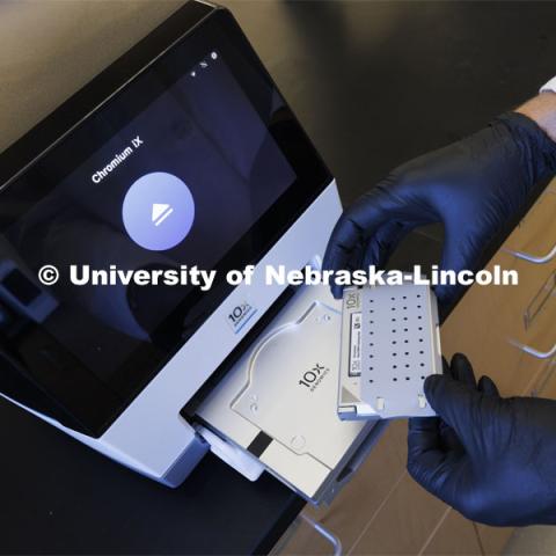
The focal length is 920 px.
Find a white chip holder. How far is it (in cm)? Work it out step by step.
Position in the image: (388, 351)
Edge pixels: (377, 418), (404, 278)
Span in the image = sqrt((404 - 377)**2 + (418 - 278)**2) = 143 px
True span ~ 12.1 cm
Depth = focal length * true span / span in the image = 920 * 12.1 / 143 = 77.8 cm
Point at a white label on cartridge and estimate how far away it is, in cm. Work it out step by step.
Position in the image: (356, 345)
Edge pixels: (355, 375), (356, 313)
Span in the image = sqrt((356 - 355)**2 + (375 - 313)**2) = 62 px
True span ~ 5.4 cm
Depth = focal length * true span / span in the image = 920 * 5.4 / 62 = 80.1 cm
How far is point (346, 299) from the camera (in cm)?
83.1
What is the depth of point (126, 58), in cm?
72.8
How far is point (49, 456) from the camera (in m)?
0.845
